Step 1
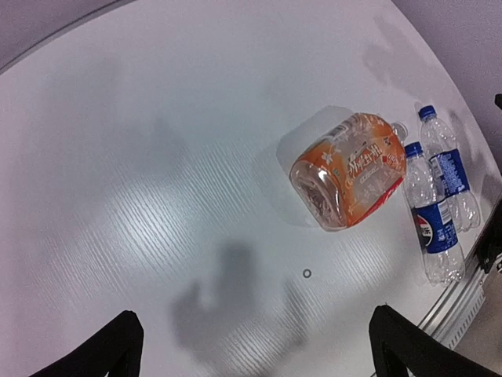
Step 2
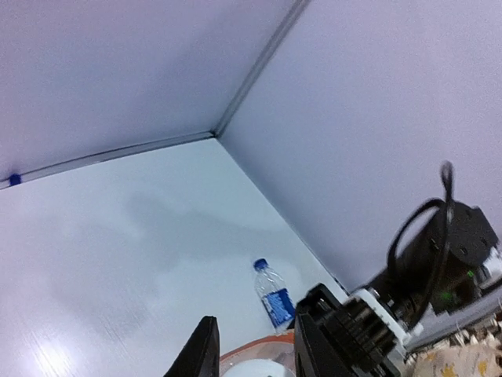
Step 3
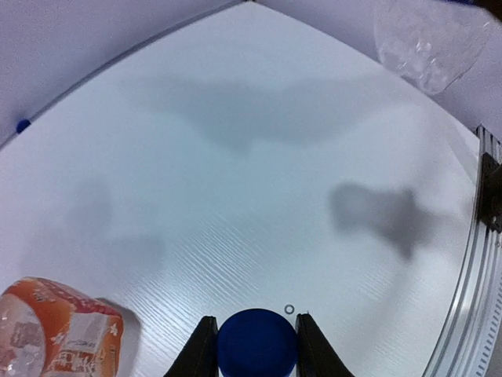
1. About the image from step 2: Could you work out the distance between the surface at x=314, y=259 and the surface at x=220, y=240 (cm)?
30.6 cm.
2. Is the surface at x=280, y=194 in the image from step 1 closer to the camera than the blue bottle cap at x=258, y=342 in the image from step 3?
Nope.
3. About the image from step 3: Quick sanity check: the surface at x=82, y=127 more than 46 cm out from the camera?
Nope.
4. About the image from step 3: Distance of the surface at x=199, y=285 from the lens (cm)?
27.9 cm.
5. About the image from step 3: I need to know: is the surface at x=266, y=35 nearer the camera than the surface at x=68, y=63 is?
Nope.
